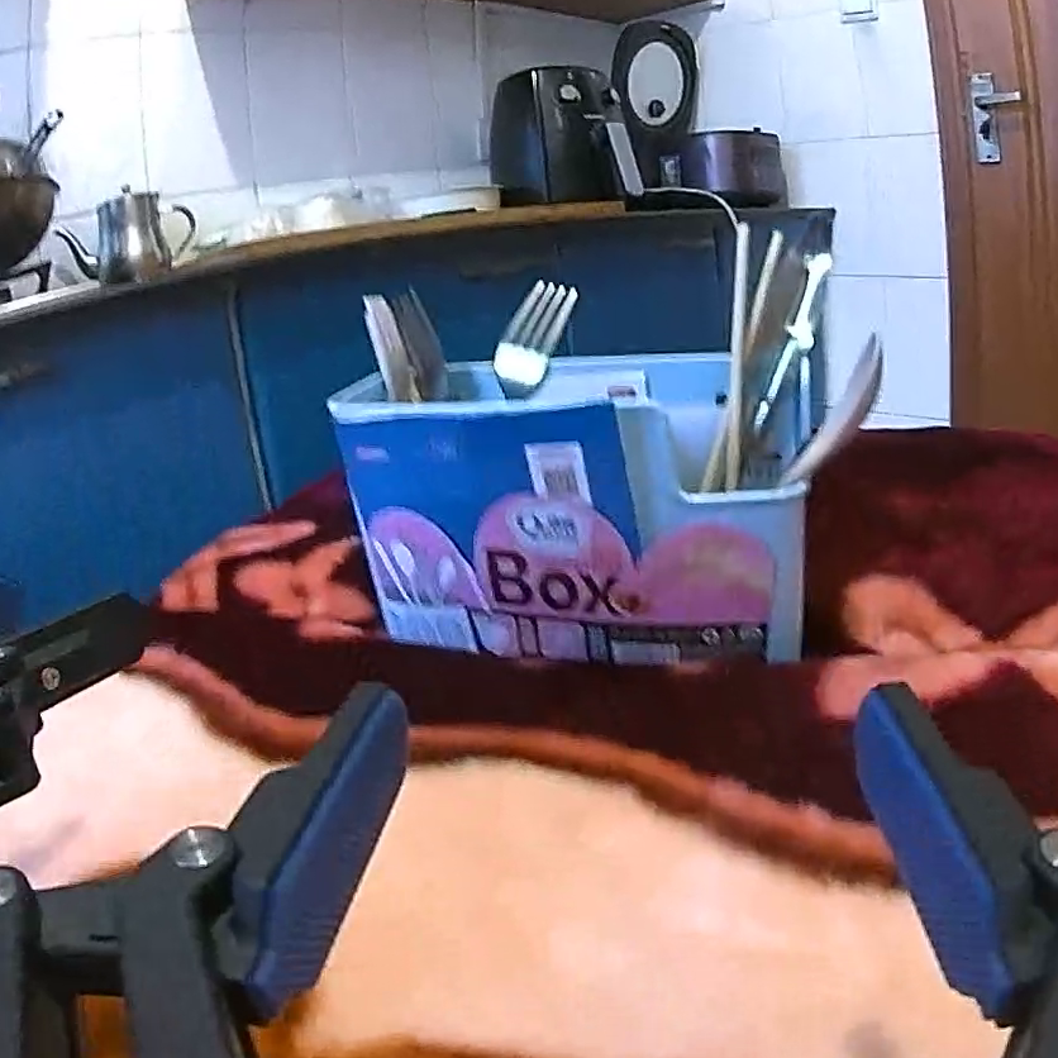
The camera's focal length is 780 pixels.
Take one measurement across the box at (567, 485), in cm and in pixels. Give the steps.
Real size ≈ 12.8 cm
Edge pixels: (565, 358), (572, 659)
Size in the image = √((572 - 565)² + (659 - 358)²) = 301 px
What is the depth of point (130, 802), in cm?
22.2
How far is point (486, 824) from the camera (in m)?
0.21
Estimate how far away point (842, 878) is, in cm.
18.2
